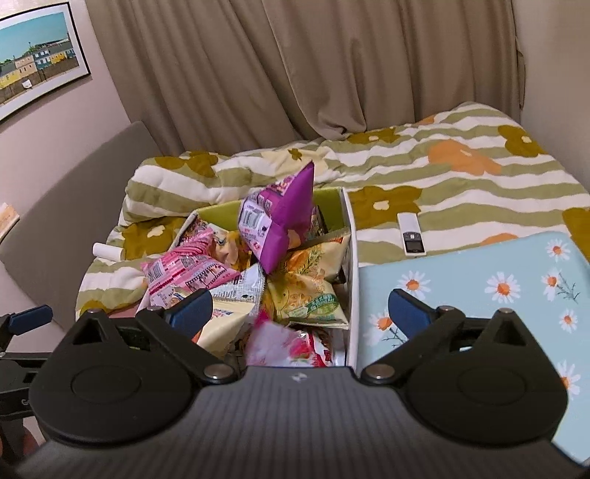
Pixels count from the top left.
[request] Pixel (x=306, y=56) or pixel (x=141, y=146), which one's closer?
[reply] Pixel (x=306, y=56) is nearer.
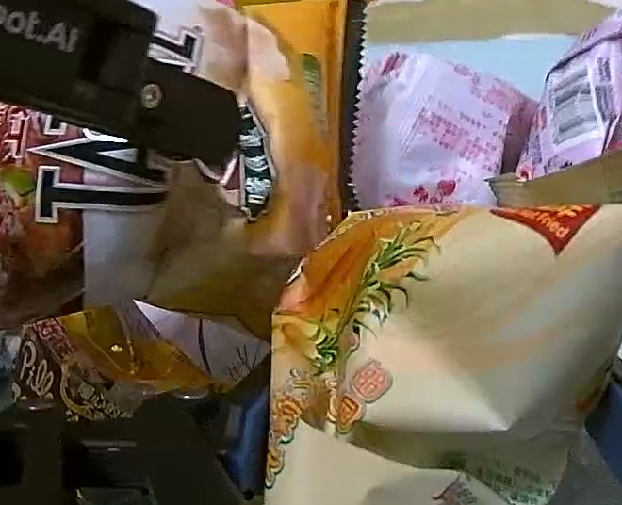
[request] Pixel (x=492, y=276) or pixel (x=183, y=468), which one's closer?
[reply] Pixel (x=183, y=468) is nearer.
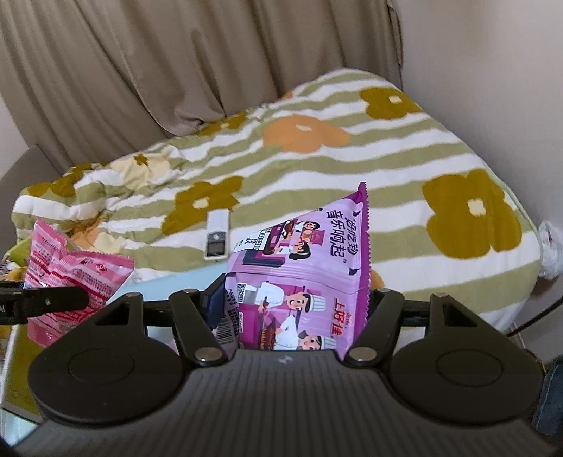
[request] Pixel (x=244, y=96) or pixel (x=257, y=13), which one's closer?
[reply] Pixel (x=257, y=13) is nearer.
